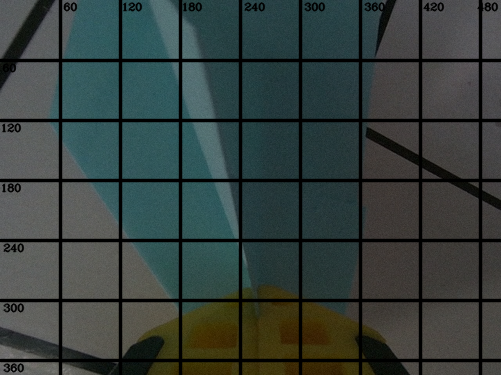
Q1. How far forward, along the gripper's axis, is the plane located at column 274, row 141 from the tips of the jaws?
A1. 1.1 in

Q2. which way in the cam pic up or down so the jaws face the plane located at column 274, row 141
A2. up

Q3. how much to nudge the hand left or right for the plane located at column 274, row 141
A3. 0.2 in right

